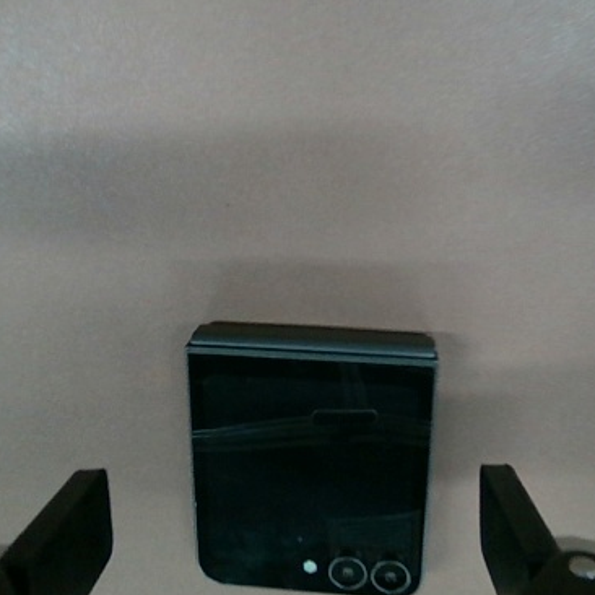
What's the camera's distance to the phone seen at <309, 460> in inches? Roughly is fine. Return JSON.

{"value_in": 7}

